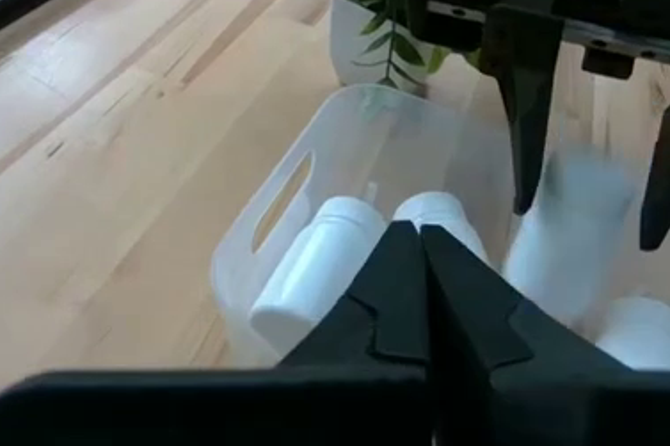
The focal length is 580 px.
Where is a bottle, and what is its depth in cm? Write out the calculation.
Position in the image: (567, 240)
Endpoints: (525, 215), (615, 253)
Span in pixels = √((615 − 525)² + (253 − 215)²) = 98 px
True span ≈ 4.2 cm
Distance from the camera = focal length × true span ÷ span in pixels = 580 × 4.2 ÷ 98 = 24.9 cm
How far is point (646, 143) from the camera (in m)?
0.410
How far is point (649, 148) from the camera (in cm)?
40.5
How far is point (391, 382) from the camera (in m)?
0.035
